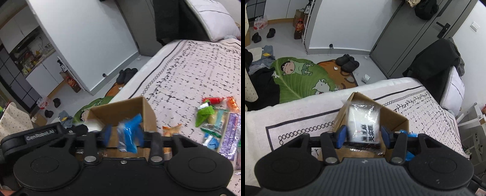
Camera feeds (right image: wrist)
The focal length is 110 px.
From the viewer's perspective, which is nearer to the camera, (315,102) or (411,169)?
(411,169)

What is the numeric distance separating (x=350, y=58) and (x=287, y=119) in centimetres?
112.5

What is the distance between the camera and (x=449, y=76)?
54.3cm

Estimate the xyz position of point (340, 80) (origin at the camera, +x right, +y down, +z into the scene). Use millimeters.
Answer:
(-222, -184, 1016)

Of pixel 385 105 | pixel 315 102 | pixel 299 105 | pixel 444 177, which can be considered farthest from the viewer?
pixel 385 105

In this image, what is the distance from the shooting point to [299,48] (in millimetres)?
1035

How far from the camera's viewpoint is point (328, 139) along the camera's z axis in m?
0.085

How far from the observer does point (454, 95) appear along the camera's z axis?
0.559 metres

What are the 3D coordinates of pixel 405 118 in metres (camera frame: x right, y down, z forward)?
(0.099, 0.043, 0.258)

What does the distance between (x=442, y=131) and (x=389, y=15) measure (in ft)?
4.590

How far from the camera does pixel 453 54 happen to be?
0.461 m

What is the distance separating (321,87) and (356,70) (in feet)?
1.652

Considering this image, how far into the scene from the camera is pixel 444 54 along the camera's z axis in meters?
0.497

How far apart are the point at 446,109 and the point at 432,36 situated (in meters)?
0.796

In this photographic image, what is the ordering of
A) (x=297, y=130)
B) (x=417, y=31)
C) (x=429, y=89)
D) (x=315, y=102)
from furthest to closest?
(x=417, y=31)
(x=429, y=89)
(x=315, y=102)
(x=297, y=130)

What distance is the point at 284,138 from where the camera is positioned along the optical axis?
0.634ft

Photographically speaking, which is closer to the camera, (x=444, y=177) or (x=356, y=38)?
(x=444, y=177)

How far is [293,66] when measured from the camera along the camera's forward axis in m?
0.856

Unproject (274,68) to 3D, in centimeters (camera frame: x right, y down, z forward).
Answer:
(-74.9, -26.4, 68.0)

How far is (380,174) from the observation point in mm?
48

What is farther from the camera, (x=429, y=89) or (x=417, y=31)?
(x=417, y=31)

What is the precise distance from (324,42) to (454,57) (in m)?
1.200

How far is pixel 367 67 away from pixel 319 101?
1184mm
